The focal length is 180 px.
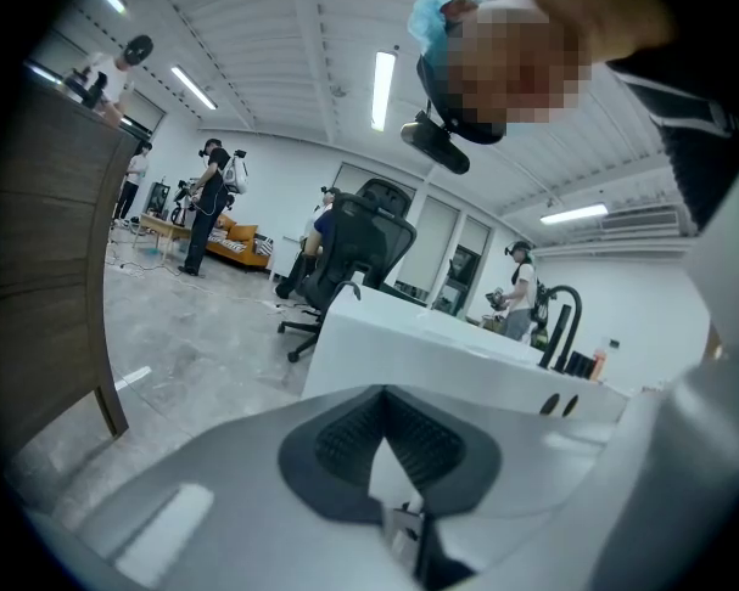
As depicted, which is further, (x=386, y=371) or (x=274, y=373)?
(x=274, y=373)

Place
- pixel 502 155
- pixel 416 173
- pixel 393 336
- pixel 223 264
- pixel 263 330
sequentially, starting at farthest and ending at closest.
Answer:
pixel 416 173 > pixel 223 264 > pixel 502 155 > pixel 263 330 > pixel 393 336

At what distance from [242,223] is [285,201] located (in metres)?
0.950

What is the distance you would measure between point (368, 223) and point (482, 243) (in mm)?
3561

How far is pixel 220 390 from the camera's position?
22.90 inches

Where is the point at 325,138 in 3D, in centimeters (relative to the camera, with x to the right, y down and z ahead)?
(-84.2, -294.2, 274.7)

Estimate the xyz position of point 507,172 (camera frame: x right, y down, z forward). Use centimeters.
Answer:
(207.7, -189.2, 204.6)

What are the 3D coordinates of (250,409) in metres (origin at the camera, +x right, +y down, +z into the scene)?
(-0.468, 0.443, 0.578)

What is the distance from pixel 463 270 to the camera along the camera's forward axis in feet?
11.635

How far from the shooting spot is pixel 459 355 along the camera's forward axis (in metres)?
0.293

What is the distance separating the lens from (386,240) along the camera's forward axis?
98.6cm

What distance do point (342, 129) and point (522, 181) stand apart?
310.5 centimetres

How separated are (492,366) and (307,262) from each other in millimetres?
1136

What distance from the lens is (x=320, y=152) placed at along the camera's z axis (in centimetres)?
297.3

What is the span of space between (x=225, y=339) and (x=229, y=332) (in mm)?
94

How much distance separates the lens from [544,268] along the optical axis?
317.5 cm

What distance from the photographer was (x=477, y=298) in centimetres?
338.7

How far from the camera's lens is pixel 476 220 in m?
3.330

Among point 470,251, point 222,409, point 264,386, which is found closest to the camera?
point 222,409

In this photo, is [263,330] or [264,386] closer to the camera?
[264,386]

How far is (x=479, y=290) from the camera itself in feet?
11.062

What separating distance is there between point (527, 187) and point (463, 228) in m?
1.452

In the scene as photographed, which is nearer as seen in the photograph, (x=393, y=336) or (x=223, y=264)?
(x=393, y=336)
